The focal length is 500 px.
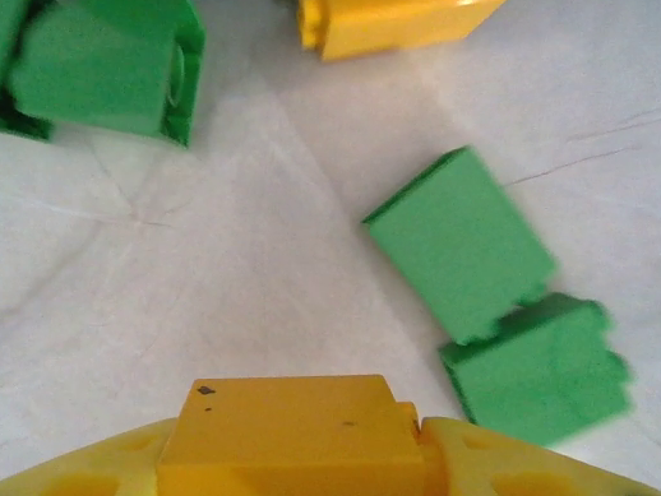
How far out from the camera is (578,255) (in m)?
0.142

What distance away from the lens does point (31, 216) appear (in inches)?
5.05

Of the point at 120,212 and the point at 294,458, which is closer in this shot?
the point at 294,458

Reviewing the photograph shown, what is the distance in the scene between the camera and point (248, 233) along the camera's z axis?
134mm

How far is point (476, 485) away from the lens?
0.067 m

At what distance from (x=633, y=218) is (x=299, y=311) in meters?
0.096

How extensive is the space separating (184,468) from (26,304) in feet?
0.294

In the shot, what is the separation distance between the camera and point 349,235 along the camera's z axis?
0.136 m

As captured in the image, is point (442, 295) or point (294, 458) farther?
point (442, 295)

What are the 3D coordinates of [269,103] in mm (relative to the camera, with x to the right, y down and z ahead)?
(-16, -38, 131)

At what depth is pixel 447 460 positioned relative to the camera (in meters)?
0.075

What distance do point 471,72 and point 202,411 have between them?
108 mm

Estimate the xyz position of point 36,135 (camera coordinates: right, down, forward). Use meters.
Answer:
(-0.072, -0.028, 0.119)

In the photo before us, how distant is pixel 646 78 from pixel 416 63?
0.062 meters

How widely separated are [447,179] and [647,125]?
0.064 metres

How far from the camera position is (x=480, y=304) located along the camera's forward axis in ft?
0.408

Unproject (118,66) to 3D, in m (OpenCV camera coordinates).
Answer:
(-0.042, -0.036, 0.098)

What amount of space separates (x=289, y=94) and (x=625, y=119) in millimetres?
91

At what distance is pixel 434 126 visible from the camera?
13.6 centimetres

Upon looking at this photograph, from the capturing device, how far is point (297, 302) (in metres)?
0.137
